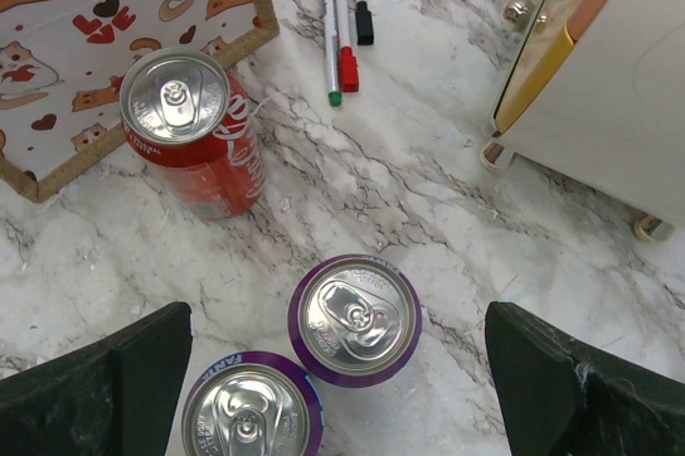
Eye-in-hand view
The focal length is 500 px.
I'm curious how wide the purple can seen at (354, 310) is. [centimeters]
6.1 cm, roughly.
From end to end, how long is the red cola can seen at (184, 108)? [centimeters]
Around 10.8 cm long.
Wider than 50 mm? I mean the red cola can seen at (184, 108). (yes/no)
yes
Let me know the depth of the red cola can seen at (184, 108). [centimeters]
Maybe 24.4 cm.
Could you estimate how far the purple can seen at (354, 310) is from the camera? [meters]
I'd say 0.229 m.
